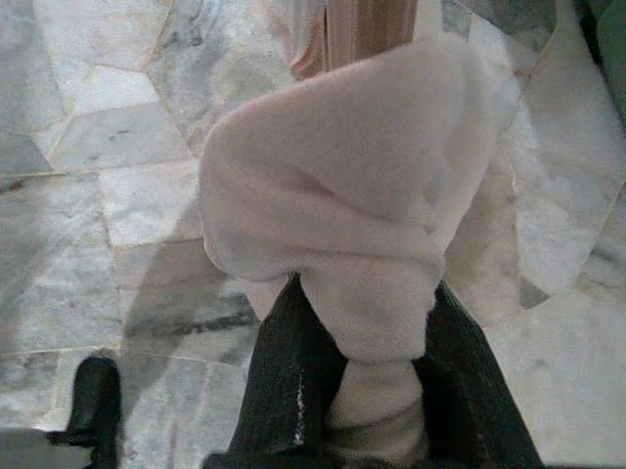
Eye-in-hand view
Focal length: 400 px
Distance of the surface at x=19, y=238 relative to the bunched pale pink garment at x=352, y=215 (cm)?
My estimate is 79 cm.
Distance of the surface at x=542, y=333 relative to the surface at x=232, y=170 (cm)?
My estimate is 76 cm.
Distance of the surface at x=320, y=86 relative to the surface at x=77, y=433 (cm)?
My estimate is 66 cm.
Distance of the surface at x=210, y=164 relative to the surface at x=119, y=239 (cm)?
My estimate is 68 cm.
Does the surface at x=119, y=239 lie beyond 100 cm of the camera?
no
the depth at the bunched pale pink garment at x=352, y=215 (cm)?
The bunched pale pink garment at x=352, y=215 sits about 6 cm away.
